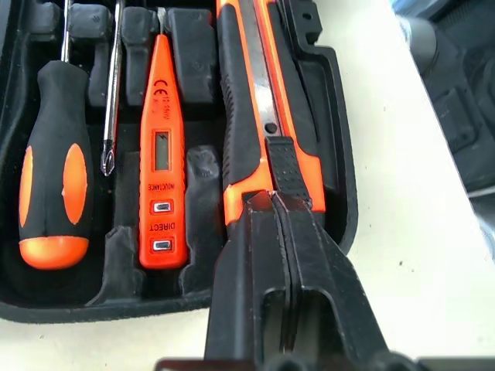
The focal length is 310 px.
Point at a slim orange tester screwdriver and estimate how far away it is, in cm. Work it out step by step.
Position in the image: (160, 158)
Opposite edges: (141, 151), (183, 151)
Size in pixels = 183 - 141 = 42 px
Actual size ≈ 1.6 cm
Depth = focal length × actual size / size in pixels = 310 × 1.6 / 42 = 11.8 cm
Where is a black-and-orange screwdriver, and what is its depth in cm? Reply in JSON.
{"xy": [52, 198], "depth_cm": 10.7}
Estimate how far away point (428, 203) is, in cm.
15.5
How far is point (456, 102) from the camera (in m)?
0.294
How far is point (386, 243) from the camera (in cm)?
14.6
